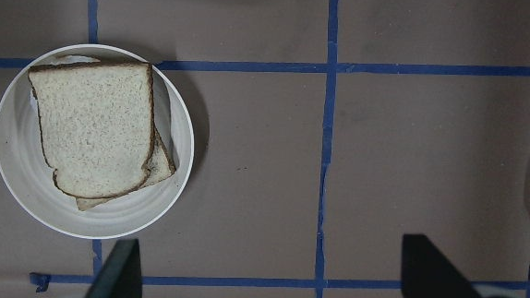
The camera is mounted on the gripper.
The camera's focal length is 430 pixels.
gripper lateral delta to the bread at (x=96, y=118): left 14.6 centimetres
TCP approach distance the bread at (x=96, y=118): 24.9 centimetres
